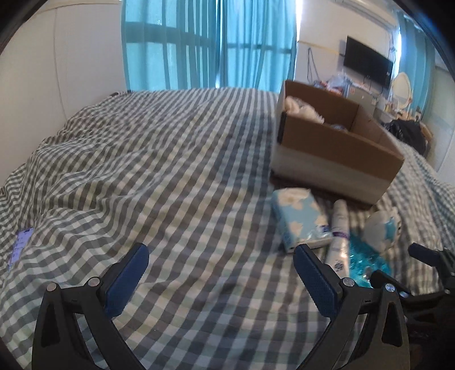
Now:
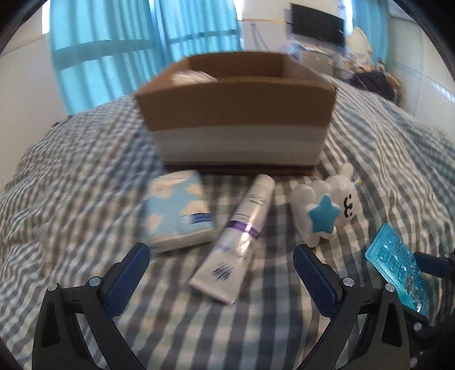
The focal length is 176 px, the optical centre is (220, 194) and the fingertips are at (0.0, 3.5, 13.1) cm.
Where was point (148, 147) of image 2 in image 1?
[244, 151]
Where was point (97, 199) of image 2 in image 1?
[204, 188]
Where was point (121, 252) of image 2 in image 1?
[239, 244]
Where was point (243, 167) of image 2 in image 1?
[329, 193]
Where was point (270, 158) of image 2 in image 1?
[350, 193]
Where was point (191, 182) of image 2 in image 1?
[311, 200]
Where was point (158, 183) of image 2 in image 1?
[287, 194]
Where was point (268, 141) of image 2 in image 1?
[355, 182]
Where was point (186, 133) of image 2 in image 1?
[310, 159]
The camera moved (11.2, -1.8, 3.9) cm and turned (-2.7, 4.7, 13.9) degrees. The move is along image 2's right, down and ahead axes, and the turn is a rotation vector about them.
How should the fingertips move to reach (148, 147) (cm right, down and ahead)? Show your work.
Match in image 1: (244, 151)
Lens distortion: too large to triangulate
Depth by eye ≈ 25.0 cm
Right of the camera ≈ -11.2 cm
Down from the camera ≈ -7.4 cm
Offset = (right, down, depth) − fingertips = (-11.2, -7.4, 25.0) − (0.0, 3.5, 13.1) = (-11.2, -10.9, 11.9) cm
Between the fingers? no
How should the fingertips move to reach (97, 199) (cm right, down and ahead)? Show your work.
Match in image 1: (204, 188)
Lens distortion: too large to triangulate
Depth by eye ≈ 17.8 cm
Right of the camera ≈ -15.2 cm
Down from the camera ≈ 0.6 cm
Offset = (right, down, depth) − fingertips = (-15.2, 0.6, 17.8) − (0.0, 3.5, 13.1) = (-15.2, -2.9, 4.7) cm
Between the fingers? no
